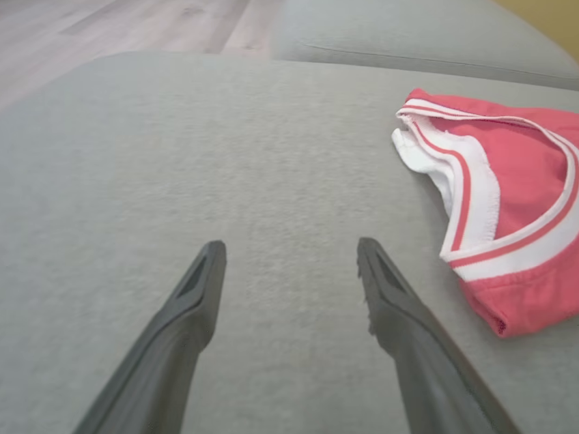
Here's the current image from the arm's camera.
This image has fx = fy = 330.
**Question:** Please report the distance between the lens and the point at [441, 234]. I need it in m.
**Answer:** about 0.186 m

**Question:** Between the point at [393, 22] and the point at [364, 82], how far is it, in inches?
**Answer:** about 12.9 in

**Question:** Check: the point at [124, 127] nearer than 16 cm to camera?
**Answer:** no

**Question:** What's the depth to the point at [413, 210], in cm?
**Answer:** about 19.8 cm

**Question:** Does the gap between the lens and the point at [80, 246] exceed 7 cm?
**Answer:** yes

